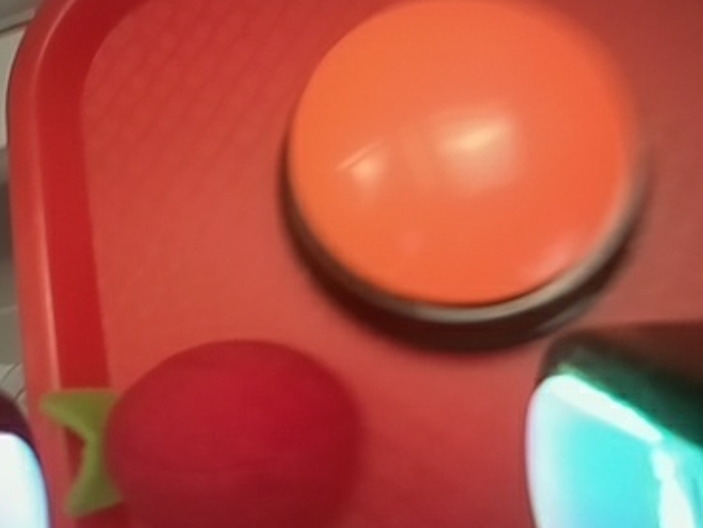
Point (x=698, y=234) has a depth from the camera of 0.16 meters.
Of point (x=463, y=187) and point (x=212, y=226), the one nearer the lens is point (x=463, y=187).
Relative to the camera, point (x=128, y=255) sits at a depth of 0.18 meters.
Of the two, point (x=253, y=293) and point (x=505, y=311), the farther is point (x=253, y=293).
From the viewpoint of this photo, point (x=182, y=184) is 0.18 meters away.
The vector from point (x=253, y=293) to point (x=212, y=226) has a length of 0.02 meters.
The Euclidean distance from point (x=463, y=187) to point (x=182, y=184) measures 0.09 meters.
